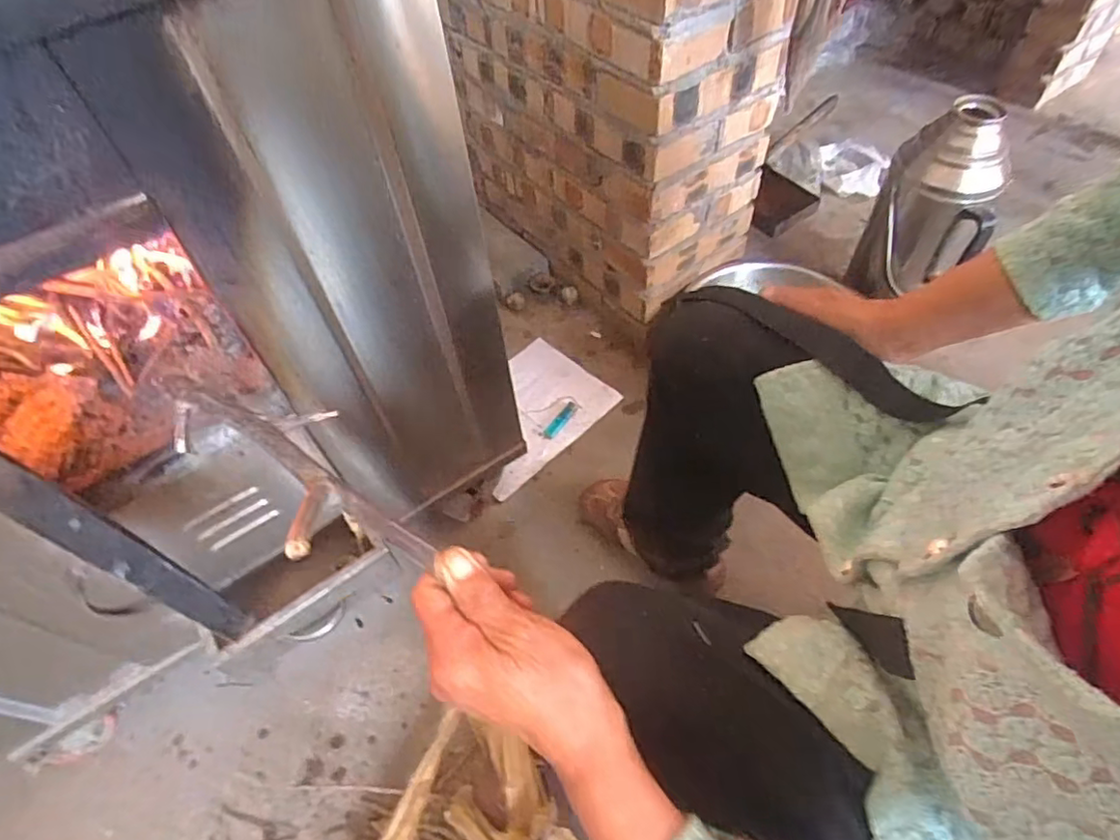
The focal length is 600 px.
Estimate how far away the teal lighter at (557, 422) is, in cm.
100.4
